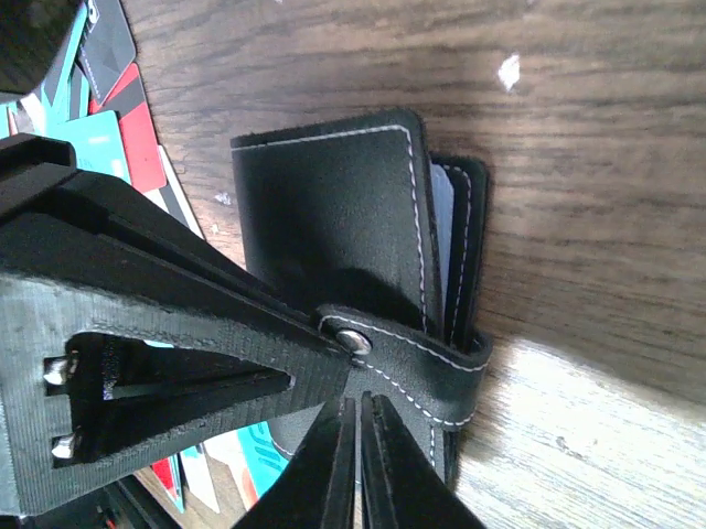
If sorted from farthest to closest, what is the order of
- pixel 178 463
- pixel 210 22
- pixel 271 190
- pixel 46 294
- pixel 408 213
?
pixel 178 463 > pixel 210 22 > pixel 271 190 > pixel 408 213 > pixel 46 294

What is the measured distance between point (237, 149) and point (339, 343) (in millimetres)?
66

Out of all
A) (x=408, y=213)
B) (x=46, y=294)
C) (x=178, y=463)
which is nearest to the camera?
(x=46, y=294)

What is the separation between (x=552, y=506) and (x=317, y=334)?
0.245 ft

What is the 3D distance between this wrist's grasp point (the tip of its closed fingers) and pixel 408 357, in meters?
0.018

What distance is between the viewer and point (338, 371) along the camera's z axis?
0.108 m

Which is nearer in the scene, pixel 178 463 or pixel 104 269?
pixel 104 269

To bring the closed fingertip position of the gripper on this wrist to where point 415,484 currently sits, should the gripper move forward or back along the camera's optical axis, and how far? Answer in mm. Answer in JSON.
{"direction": "back", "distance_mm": 37}

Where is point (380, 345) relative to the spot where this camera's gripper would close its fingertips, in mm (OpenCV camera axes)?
(5, -15, 8)

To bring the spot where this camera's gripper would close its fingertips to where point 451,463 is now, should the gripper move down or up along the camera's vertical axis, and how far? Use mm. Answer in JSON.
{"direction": "down", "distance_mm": 20}

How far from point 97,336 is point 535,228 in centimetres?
10.1

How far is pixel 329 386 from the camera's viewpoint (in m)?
0.110

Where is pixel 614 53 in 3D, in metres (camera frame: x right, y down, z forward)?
(0.047, -0.038, 0.076)

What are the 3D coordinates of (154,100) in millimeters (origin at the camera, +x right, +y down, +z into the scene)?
(-84, -70, 183)

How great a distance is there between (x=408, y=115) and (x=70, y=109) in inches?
9.26

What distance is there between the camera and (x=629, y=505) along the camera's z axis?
0.315ft

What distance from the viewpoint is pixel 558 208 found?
0.089 metres

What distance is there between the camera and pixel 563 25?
0.080 meters

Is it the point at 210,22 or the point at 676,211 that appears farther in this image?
the point at 210,22

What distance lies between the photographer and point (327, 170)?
107mm

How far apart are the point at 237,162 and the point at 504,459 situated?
0.376ft

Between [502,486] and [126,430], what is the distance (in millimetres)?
99

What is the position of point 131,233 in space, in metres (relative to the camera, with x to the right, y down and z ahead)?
(-0.050, -0.007, 0.097)

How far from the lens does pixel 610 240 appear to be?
0.084 m

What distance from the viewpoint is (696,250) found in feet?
0.248

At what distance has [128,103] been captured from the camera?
0.197m

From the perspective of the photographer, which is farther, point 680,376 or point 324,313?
point 324,313
